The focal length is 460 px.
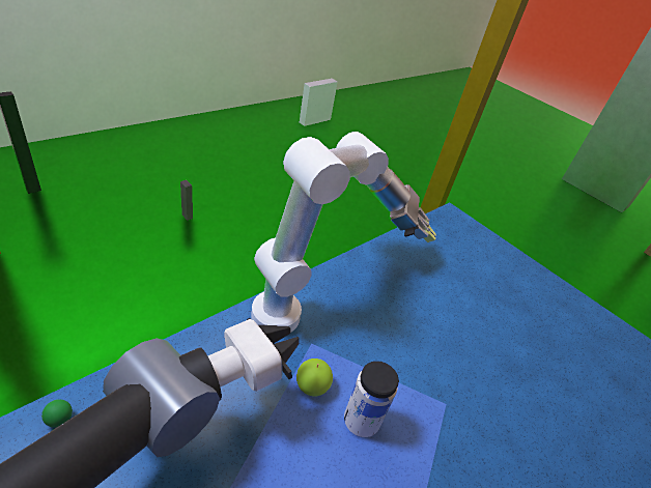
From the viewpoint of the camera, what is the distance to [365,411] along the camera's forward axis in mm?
729

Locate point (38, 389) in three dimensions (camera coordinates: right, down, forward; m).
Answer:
(-0.995, 0.504, 1.600)

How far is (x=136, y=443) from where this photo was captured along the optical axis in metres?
0.558

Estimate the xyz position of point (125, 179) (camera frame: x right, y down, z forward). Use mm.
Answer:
(-1110, -358, 2564)

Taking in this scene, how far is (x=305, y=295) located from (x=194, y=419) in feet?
1.404

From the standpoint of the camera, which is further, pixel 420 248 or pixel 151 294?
pixel 151 294

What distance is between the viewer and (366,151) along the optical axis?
2.918ft

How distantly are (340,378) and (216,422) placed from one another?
0.236 metres

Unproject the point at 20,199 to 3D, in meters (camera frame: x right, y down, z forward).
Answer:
(-1.527, -0.223, 2.305)

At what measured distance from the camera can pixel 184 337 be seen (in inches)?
34.58

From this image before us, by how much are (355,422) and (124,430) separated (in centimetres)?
36.5

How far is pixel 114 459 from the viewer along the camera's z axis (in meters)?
0.532

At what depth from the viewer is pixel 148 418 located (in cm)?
57.3

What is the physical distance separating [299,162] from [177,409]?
39.1 cm

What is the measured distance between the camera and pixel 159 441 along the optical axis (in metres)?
0.580

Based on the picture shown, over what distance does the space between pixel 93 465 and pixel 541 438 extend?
0.737 m

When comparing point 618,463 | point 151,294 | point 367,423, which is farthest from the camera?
point 151,294

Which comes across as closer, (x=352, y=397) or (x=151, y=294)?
(x=352, y=397)

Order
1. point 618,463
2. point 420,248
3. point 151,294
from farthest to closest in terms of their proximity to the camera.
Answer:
point 151,294 > point 420,248 > point 618,463

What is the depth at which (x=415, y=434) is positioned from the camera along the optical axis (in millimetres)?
803

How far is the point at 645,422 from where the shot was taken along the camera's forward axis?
35.58 inches

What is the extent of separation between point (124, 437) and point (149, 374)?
83 mm
